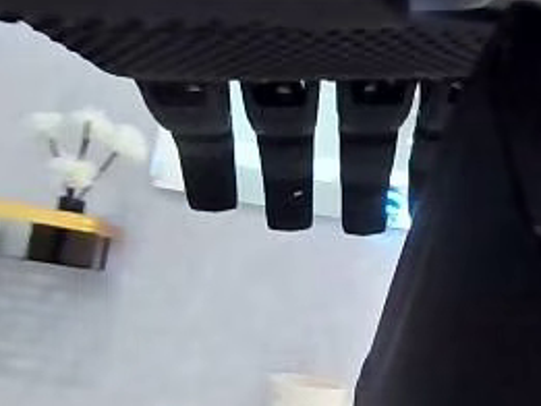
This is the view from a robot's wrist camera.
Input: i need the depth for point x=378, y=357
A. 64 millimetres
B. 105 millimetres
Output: A
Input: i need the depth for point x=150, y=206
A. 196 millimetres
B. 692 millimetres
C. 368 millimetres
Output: B
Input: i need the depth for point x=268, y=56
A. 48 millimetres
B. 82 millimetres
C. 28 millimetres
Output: B
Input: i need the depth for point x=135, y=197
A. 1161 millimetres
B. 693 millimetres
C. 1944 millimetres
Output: B
